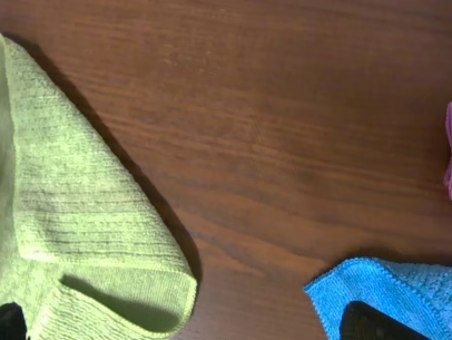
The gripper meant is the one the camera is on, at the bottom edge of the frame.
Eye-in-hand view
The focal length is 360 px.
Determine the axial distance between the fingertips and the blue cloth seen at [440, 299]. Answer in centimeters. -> 9.5 centimeters
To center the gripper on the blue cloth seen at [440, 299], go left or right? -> right
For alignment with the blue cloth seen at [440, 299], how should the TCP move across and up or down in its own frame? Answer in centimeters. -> 15.2 centimeters right and 6.8 centimeters down
